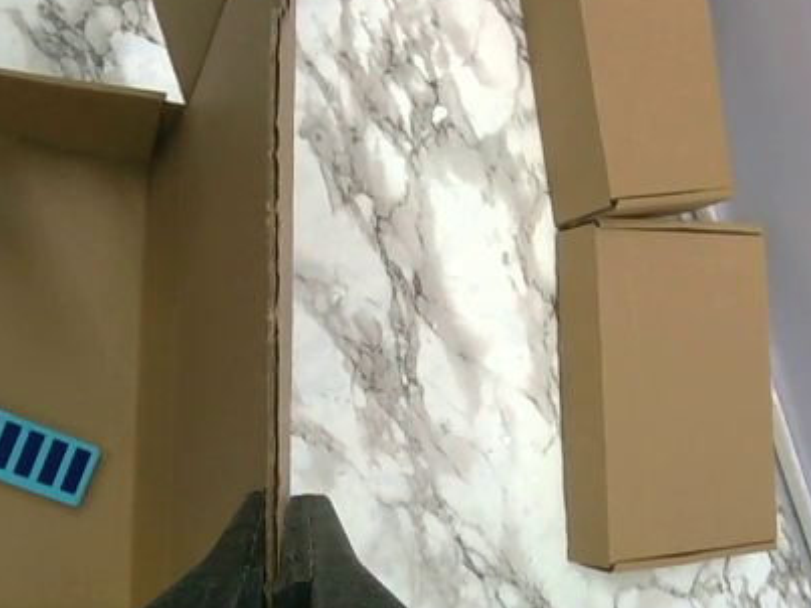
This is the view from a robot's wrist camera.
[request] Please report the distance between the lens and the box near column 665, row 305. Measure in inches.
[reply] 18.3
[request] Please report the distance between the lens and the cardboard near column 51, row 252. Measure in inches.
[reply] 14.6
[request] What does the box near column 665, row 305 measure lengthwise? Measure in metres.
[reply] 0.201
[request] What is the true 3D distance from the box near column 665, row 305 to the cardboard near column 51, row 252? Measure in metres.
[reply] 0.342
